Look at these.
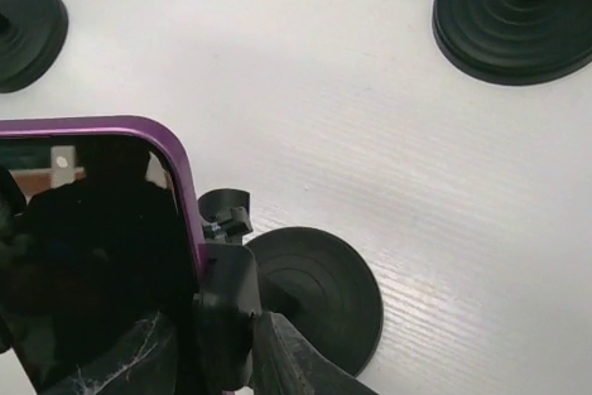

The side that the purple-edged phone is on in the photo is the left.
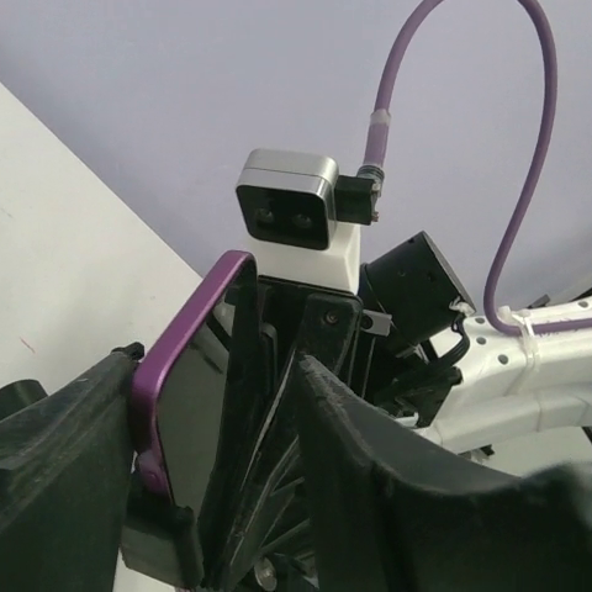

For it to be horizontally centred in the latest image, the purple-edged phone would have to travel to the right.
